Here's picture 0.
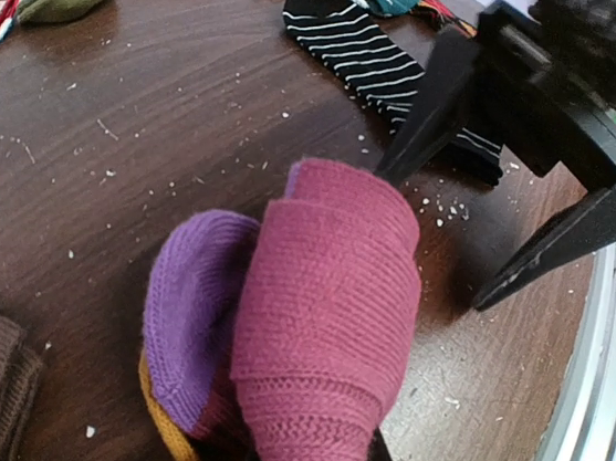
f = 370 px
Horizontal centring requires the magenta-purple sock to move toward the right.
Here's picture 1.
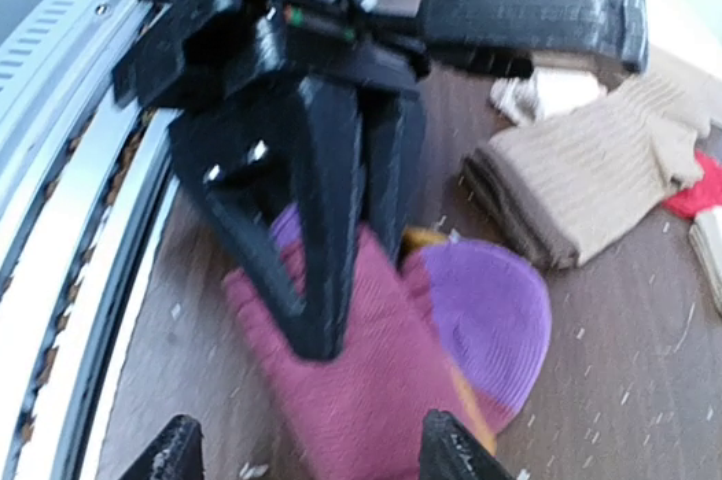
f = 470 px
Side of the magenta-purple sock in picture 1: right.
